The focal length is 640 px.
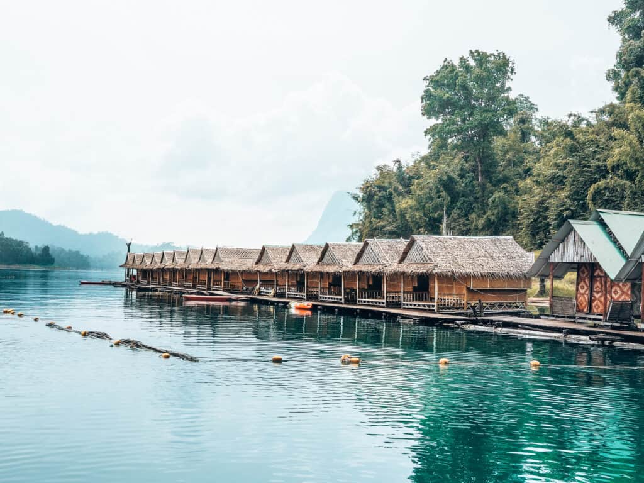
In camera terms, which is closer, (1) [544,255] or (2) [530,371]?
(2) [530,371]

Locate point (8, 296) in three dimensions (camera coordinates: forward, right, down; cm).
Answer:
(5838, -2847, 500)

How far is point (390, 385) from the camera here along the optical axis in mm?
19125

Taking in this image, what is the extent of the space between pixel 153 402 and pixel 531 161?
6338 centimetres

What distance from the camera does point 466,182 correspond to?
7238cm

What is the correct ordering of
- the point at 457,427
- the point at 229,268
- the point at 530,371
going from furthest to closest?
the point at 229,268 → the point at 530,371 → the point at 457,427

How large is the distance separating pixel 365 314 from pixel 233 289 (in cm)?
2420

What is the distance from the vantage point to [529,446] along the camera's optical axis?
13492 mm

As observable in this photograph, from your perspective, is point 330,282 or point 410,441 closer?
point 410,441

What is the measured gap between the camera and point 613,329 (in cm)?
2856

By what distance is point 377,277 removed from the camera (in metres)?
47.1

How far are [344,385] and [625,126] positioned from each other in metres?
45.8

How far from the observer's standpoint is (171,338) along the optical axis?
29.4 m

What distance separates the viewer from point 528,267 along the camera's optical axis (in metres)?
39.8

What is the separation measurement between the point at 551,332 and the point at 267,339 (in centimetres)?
1317

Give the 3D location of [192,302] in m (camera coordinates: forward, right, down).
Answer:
(53.38, -10.78, 5.09)

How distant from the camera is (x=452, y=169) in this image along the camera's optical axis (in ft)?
238

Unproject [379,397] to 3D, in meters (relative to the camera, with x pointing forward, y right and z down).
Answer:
(17.39, 1.56, 4.23)

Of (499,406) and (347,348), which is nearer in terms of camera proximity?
(499,406)

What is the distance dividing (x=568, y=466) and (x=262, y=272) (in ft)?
158

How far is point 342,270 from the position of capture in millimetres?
45031

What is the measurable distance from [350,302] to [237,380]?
28695mm

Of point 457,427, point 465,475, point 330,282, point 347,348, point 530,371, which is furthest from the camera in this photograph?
point 330,282
